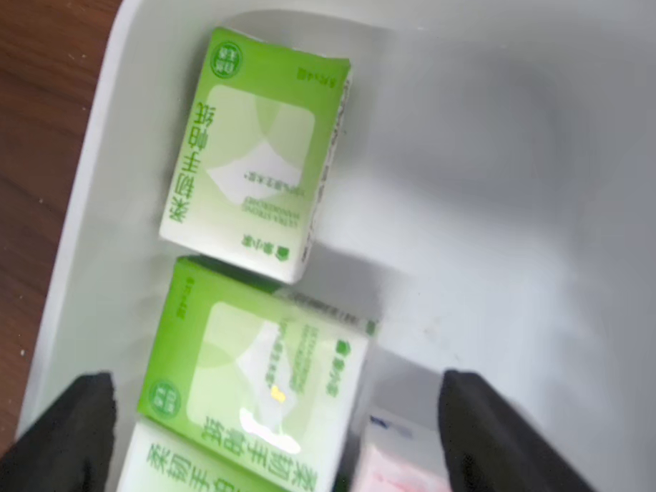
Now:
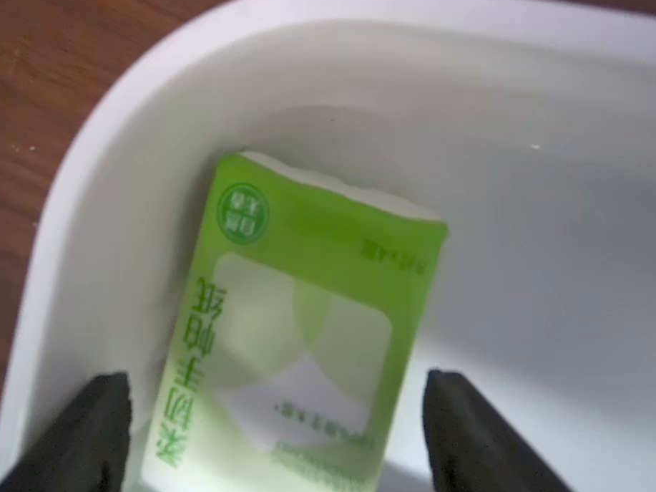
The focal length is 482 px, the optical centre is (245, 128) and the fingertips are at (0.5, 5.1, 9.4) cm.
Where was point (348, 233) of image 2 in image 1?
[289, 65]
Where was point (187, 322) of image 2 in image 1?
[190, 131]
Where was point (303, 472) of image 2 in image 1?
[261, 214]
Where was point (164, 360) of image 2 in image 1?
[175, 161]
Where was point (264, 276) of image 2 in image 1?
[238, 96]
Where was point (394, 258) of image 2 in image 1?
[316, 78]
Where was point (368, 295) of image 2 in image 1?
[301, 101]
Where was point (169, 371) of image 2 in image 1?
[179, 163]
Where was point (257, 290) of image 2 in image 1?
[234, 105]
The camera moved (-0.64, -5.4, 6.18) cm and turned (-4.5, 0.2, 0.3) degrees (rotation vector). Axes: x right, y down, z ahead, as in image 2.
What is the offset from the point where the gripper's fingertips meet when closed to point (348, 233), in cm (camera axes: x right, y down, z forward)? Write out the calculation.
Match in image 1: (289, 65)
Lens distortion: small
Corrected for the turn = (289, 65) rotated by (4.5, -0.2, -0.3) degrees = (287, 26)
Shift in y = 26 − 233 = -207 px
Pixels from centre = 26 − 128 = -102 px
Depth = (focal length × move down − pixels from centre × move ahead) / shift = (482 × (-5.4) − (-102) × 6.18) / (-207) = (-2602.8 − (-630.36)) / (-207) = -1972.44 / (-207) = 9.5 cm
Right of the camera ≈ 2.0 cm
Down from the camera ≈ 1.9 cm
From the fingertips = (right, down, depth) − fingertips = (2.0, 1.9, 9.5) − (0.5, 5.1, 9.4) = (1.5, -3.2, 0.1) cm
Between the fingers? no
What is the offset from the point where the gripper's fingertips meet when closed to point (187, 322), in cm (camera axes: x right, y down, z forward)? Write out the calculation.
Match in image 1: (190, 131)
Lens distortion: small
Corrected for the turn = (190, 131) rotated by (4.5, -0.2, -0.3) degrees = (188, 93)
Shift in y = 93 − 322 = -229 px
Pixels from centre = 93 − 128 = -35 px
Depth = (focal length × move down − pixels from centre × move ahead) / shift = (482 × (-5.4) − (-35) × 6.18) / (-229) = (-2602.8 − (-216.3)) / (-229) = -2386.5 / (-229) = 10.4 cm
Right of the camera ≈ -1.3 cm
Down from the camera ≈ 3.9 cm
From the fingertips = (right, down, depth) − fingertips = (-1.3, 3.9, 10.4) − (0.5, 5.1, 9.4) = (-1.8, -1.2, 1.0) cm
Between the fingers? maybe
